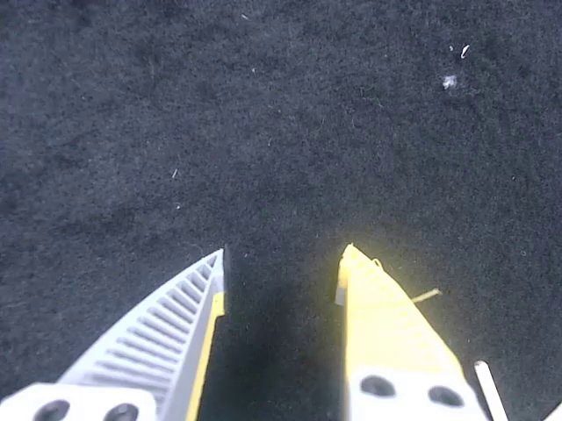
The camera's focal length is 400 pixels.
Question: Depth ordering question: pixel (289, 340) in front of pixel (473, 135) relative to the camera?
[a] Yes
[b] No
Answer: [a]

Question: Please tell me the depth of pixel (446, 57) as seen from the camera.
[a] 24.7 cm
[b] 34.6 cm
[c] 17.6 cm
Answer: [c]

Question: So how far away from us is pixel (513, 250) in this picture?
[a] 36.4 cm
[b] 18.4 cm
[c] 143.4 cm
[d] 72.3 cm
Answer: [b]

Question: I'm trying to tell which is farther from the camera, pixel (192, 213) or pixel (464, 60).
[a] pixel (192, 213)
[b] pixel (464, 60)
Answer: [b]

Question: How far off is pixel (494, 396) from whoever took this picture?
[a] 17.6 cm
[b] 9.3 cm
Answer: [a]

